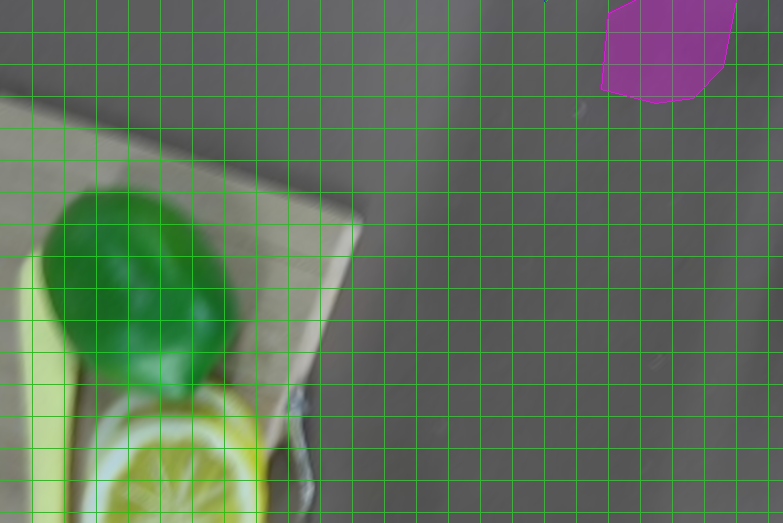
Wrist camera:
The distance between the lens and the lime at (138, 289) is 27 centimetres.
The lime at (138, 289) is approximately 7 centimetres in width.
